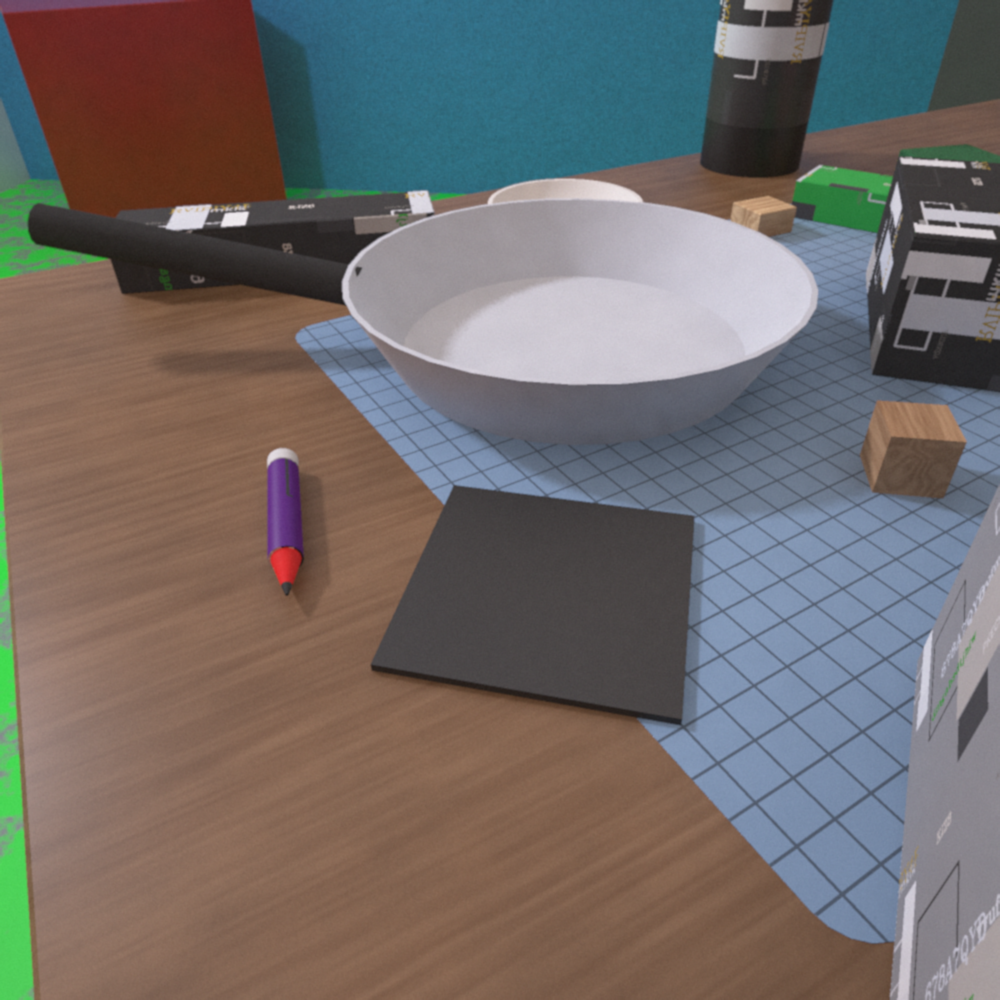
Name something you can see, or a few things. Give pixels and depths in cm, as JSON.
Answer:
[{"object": "tile", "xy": [550, 603], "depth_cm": 27.7}, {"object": "pan", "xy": [528, 307], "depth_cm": 47.1}]

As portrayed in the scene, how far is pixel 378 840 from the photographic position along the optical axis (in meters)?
0.212

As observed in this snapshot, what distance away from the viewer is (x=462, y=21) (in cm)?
306.1

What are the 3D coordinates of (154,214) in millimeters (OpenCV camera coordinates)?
(-225, -186, 513)

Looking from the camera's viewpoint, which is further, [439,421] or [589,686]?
[439,421]

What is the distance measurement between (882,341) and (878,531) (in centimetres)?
13.3

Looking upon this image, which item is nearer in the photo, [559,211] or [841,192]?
[559,211]

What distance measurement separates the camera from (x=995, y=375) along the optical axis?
0.386 meters

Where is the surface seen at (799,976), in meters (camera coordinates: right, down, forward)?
(0.070, 0.111, 0.184)

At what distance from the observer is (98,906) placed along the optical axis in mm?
200

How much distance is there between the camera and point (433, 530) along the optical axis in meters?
0.309

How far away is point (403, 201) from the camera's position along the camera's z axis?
20.69 inches

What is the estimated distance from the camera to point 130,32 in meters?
2.671

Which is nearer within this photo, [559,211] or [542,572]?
[542,572]

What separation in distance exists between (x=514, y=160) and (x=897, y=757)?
346.4cm

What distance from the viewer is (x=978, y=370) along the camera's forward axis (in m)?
0.388

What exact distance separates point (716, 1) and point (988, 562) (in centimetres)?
332.7

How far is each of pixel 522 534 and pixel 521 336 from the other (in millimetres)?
170
